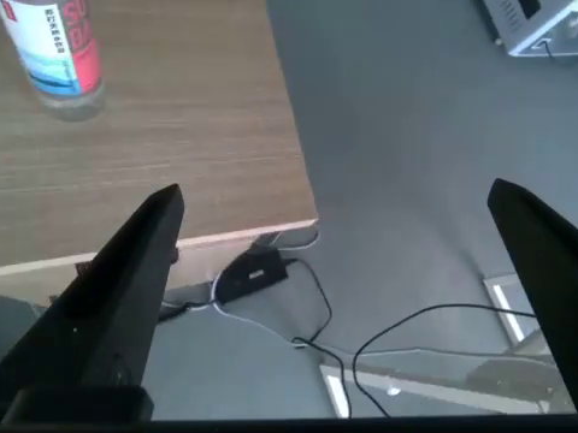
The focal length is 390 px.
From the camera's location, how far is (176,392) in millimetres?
1005

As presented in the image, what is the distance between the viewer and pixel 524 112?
5.432 feet

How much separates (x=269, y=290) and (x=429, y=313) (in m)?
0.563

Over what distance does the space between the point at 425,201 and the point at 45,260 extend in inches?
50.16

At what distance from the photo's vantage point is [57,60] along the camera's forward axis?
27.6 cm

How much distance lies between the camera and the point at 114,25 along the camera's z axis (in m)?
0.407

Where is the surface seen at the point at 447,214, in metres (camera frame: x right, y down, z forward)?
(0.581, -0.007, 1.413)

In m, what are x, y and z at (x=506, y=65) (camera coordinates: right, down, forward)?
(0.958, -0.667, 1.676)

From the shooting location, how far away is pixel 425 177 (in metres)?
1.416

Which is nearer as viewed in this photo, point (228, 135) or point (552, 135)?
point (228, 135)

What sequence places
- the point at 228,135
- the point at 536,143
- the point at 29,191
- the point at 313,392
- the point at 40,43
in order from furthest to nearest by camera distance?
1. the point at 536,143
2. the point at 313,392
3. the point at 228,135
4. the point at 29,191
5. the point at 40,43

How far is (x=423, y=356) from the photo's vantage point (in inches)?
49.43

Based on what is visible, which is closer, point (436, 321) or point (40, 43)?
point (40, 43)

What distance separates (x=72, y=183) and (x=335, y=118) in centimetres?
109.6

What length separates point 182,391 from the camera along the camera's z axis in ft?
3.314

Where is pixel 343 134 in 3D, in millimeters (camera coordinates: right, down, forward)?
(190, -285, 1345)

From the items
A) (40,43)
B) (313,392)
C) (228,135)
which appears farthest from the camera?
(313,392)

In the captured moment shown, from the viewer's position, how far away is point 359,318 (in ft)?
3.976

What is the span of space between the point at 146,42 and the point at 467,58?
5.159 ft

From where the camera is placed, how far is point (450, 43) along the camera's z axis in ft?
5.216

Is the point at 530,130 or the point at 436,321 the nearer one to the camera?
the point at 436,321

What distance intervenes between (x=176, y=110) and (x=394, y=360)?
1.088 m

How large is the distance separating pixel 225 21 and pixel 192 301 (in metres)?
0.785
